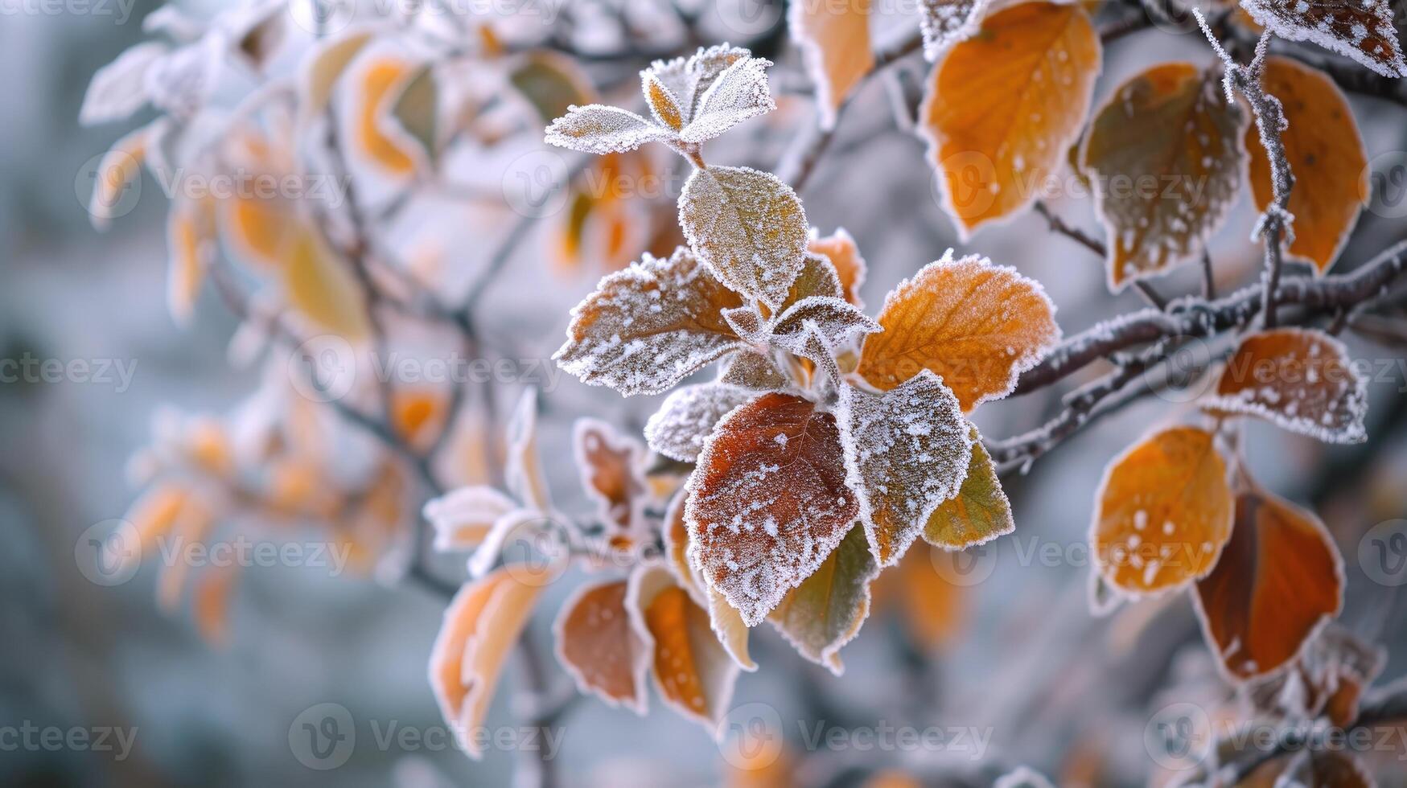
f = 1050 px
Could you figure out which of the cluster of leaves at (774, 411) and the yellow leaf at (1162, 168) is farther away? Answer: The yellow leaf
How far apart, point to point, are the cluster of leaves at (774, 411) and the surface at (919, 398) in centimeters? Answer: 2.8 centimeters
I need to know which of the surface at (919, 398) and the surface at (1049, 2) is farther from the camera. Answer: The surface at (1049, 2)
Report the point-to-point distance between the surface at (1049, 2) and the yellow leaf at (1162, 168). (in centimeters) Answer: 5.1 centimeters
